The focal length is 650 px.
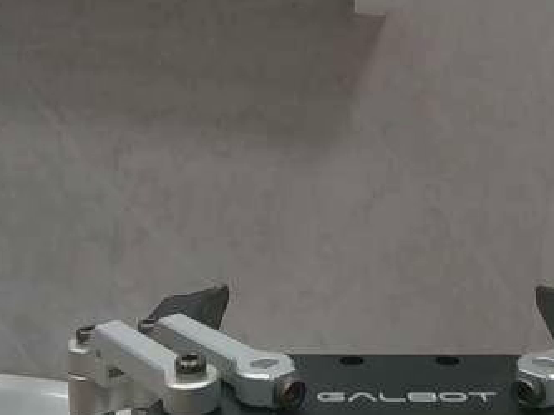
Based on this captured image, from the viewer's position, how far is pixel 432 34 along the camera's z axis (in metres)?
0.530

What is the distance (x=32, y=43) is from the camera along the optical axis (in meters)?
0.573

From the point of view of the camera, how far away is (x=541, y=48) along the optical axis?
20.49 inches

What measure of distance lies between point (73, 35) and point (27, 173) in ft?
0.422

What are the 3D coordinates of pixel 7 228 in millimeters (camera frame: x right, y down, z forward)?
(-238, 17, 606)

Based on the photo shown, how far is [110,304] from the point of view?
608mm

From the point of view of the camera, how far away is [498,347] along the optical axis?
1.884 ft

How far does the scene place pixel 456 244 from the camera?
22.07 inches

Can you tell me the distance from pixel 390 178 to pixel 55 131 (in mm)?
296

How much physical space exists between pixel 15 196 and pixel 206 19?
0.232m

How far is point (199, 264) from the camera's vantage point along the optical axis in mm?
592

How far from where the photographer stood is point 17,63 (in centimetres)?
57.8

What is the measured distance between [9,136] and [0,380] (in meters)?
0.218

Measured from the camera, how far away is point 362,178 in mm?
560

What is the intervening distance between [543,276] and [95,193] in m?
0.404

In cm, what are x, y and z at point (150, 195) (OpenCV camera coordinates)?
(-11.0, -1.2, 58.5)

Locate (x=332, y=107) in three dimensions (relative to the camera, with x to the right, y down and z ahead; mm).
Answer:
(48, -87, 552)

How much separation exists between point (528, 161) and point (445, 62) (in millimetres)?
113
